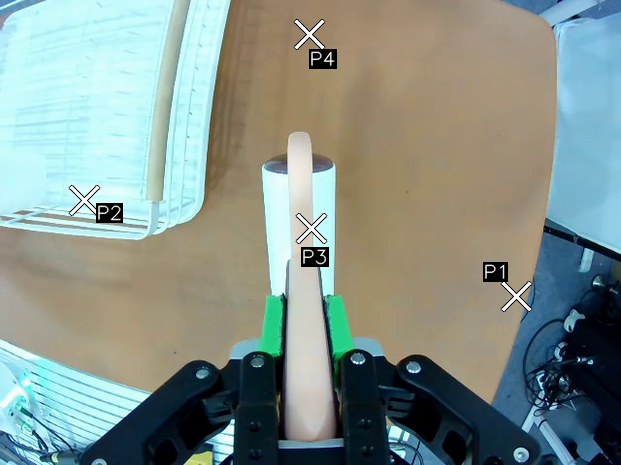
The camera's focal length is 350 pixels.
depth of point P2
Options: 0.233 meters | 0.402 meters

0.402 meters

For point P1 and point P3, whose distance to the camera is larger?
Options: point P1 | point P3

point P1

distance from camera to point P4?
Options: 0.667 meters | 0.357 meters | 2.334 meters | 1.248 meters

0.357 meters

